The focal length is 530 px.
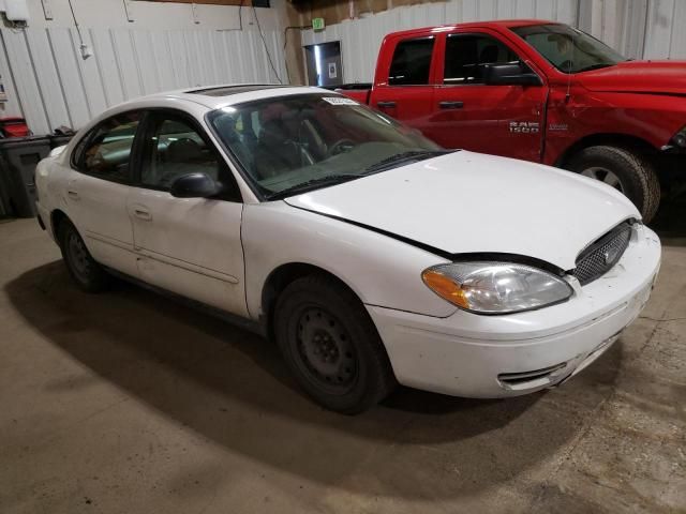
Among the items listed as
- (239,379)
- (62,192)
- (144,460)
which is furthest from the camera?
(62,192)

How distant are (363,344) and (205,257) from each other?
1048 mm

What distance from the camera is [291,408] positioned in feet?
8.48

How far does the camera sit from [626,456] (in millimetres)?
2088

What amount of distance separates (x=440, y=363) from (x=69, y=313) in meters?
3.10

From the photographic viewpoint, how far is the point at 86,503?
2115mm

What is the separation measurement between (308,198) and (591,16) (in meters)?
5.66

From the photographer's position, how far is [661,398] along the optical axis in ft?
7.91

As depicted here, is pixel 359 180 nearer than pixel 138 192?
Yes

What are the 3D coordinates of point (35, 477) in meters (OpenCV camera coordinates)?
(-1.33, 0.95, 2.29)

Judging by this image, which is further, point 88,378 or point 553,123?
point 553,123

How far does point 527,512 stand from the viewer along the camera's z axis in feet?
6.16

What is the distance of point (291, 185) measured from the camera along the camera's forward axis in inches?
102

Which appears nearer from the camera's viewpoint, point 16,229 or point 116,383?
point 116,383

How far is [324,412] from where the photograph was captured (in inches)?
99.4

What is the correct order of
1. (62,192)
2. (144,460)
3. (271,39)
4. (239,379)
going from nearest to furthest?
(144,460) → (239,379) → (62,192) → (271,39)

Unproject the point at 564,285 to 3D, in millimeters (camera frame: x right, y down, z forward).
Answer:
(827, 106, 1985)

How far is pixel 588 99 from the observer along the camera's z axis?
13.8 ft

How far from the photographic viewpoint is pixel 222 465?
225cm

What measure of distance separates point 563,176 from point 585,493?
5.30ft

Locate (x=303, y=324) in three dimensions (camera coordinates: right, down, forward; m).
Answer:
(-0.18, 0.32, 2.48)

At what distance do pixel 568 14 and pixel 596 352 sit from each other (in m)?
5.92

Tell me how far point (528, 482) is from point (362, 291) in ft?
3.12
